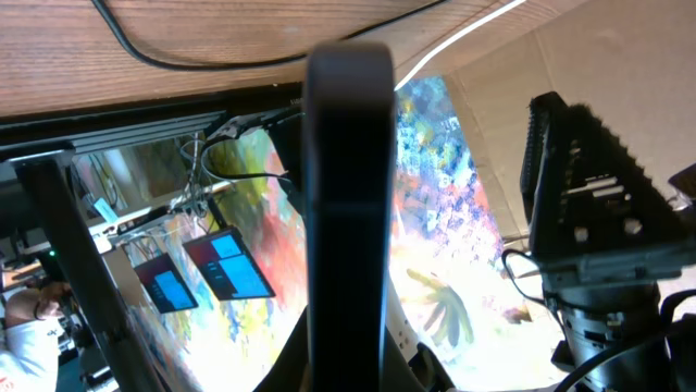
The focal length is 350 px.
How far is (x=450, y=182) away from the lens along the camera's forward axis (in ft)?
3.18

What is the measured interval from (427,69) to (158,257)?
1938 millimetres

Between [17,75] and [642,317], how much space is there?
39.5 cm

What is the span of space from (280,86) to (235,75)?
8.1 cm

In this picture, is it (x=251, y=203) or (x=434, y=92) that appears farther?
(x=251, y=203)

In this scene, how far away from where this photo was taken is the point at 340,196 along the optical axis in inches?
2.02

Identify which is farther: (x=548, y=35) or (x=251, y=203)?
(x=251, y=203)

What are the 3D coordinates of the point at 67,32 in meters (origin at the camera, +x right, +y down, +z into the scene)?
(-0.142, -0.083, 0.176)

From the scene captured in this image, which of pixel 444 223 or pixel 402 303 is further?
pixel 402 303

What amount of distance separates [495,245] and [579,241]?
0.82 metres

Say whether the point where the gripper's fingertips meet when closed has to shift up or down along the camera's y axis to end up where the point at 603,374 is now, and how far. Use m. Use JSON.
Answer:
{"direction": "down", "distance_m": 0.085}

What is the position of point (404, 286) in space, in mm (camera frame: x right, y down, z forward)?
(187, 306, 1206)

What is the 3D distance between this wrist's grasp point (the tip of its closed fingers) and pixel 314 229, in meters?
0.05

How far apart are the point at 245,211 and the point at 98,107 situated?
56.48 inches

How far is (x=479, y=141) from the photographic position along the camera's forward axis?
870 mm

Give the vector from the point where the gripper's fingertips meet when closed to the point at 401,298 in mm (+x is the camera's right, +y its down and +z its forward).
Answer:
(185, 321, 1135)

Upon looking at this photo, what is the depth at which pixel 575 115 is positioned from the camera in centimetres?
17.3

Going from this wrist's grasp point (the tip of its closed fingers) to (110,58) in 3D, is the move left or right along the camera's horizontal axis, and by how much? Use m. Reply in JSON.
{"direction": "left", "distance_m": 0.144}

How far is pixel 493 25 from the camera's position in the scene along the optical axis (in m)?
0.54

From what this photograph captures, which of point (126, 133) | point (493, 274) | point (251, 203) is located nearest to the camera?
point (126, 133)

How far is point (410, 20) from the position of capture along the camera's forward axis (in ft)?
1.19

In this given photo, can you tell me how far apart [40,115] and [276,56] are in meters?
0.18

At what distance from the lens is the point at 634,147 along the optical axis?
0.68m

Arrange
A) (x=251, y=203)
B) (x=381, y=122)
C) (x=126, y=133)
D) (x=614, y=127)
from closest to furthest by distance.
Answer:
(x=381, y=122)
(x=126, y=133)
(x=614, y=127)
(x=251, y=203)

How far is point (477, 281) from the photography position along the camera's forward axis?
1012 millimetres

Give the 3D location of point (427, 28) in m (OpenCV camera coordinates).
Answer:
(0.093, -0.197, 0.413)

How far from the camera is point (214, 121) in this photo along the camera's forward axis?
369 millimetres
